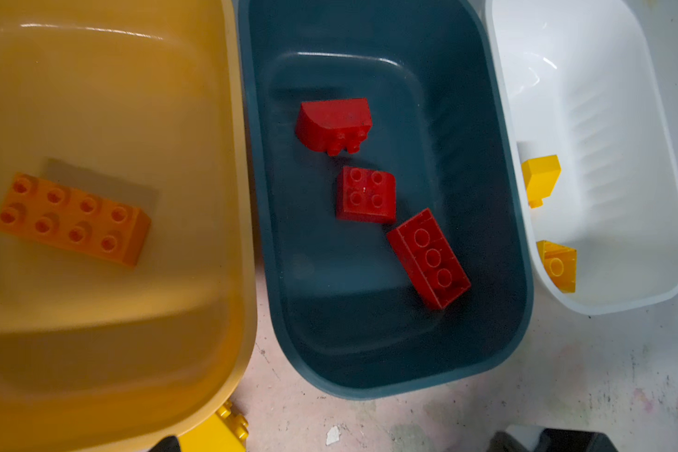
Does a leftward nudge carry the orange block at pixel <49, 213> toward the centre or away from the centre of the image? away from the centre
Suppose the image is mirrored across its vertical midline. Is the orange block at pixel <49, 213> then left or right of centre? right
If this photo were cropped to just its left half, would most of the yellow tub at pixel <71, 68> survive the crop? yes
